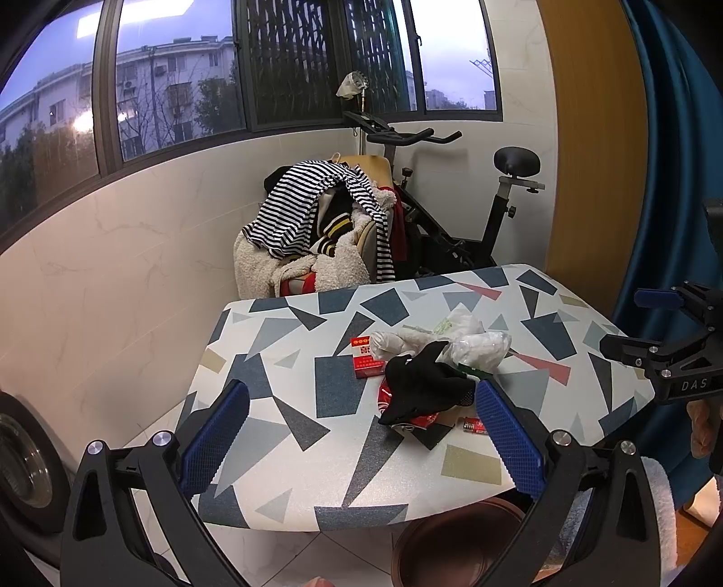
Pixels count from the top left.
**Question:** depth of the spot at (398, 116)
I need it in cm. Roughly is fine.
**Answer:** 148 cm.

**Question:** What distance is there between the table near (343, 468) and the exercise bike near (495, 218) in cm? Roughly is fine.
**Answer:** 112 cm.

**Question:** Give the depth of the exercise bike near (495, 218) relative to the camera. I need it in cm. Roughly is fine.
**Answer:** 107 cm.

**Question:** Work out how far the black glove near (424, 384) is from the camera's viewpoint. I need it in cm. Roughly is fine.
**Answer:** 36 cm.

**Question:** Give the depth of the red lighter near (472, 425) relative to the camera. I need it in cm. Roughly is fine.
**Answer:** 36 cm.

